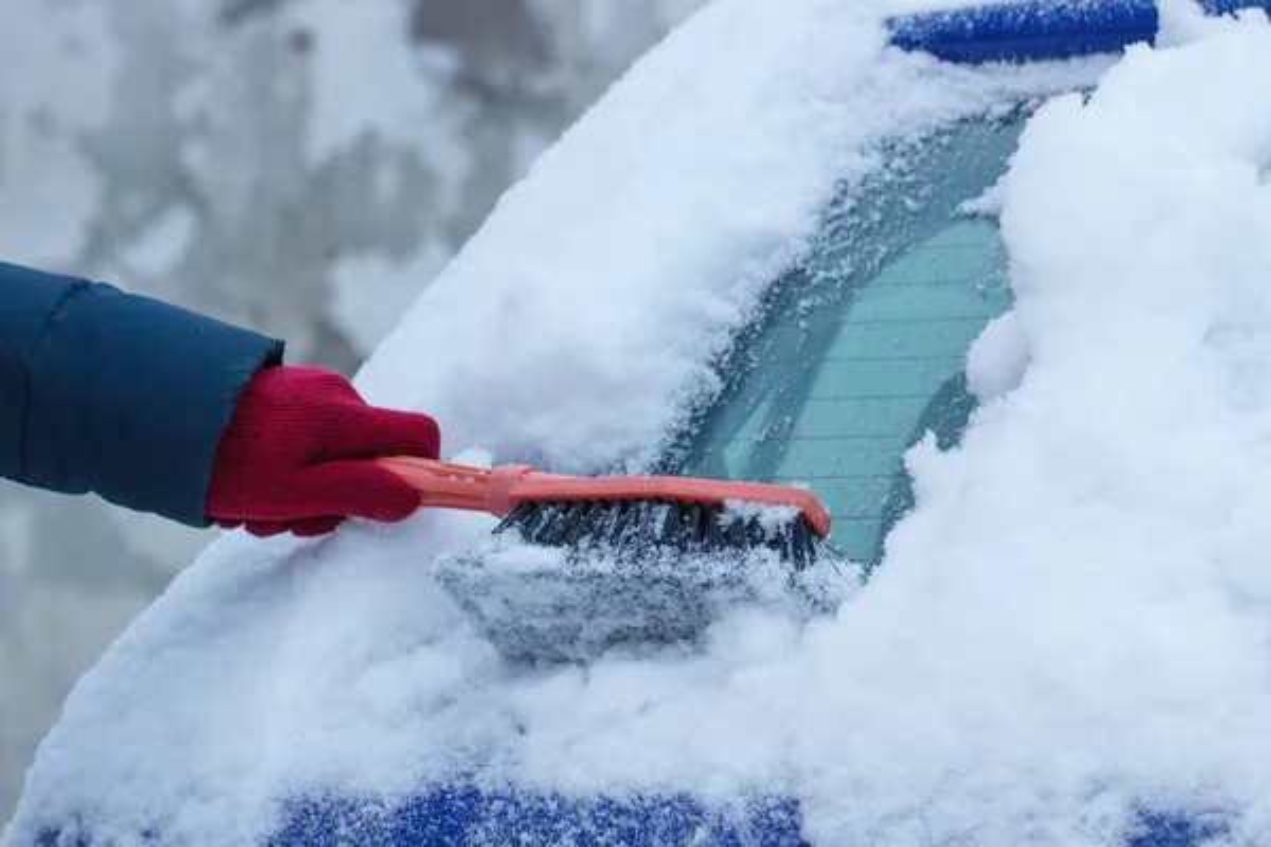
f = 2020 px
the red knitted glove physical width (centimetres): 10
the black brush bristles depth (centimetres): 111
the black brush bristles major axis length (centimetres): 18
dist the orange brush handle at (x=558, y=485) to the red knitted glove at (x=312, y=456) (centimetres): 15
